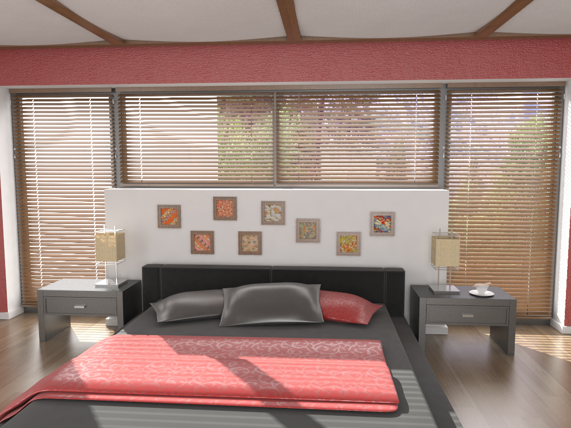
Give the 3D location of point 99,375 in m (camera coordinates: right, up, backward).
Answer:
(-0.92, -0.80, -2.45)

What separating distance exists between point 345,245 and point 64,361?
2309 mm

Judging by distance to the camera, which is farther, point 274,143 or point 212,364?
point 274,143

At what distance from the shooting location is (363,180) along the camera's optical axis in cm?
436

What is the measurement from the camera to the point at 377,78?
4078 millimetres

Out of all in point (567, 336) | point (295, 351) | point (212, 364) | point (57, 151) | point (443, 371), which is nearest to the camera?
point (212, 364)

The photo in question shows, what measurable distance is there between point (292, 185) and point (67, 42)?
2.14m

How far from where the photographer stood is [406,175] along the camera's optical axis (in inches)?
169

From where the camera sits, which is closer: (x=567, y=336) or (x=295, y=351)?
(x=295, y=351)

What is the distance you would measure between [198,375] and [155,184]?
240cm

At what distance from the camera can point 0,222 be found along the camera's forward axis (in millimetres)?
4459

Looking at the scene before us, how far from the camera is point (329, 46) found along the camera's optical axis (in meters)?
4.08

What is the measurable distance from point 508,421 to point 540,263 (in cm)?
198

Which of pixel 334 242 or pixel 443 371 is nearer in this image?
pixel 443 371

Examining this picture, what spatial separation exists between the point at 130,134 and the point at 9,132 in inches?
44.8

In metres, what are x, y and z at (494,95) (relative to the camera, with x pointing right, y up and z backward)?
(1.77, 1.00, -4.18)

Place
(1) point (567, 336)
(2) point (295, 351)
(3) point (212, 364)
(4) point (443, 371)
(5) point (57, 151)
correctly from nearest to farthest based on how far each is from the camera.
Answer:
(3) point (212, 364)
(2) point (295, 351)
(4) point (443, 371)
(1) point (567, 336)
(5) point (57, 151)

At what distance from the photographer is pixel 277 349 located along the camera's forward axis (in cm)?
287

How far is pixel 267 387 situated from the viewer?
7.65 feet

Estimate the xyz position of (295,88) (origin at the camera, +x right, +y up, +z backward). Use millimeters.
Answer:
(85, 1087, -4294)

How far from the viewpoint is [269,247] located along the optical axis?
4183mm

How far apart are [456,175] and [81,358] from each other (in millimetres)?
3283

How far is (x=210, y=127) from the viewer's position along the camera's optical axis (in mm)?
4464
